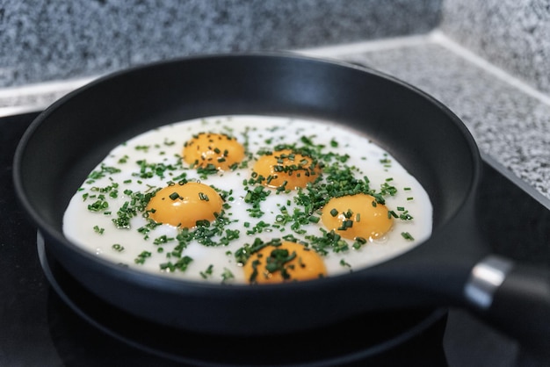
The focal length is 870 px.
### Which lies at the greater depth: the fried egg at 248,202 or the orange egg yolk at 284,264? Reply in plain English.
That would be the fried egg.

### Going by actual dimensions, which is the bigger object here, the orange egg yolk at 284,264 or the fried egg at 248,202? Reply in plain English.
The fried egg, at its longest.

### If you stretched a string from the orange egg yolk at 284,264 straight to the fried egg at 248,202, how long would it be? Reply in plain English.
Straight line: 8.8cm.

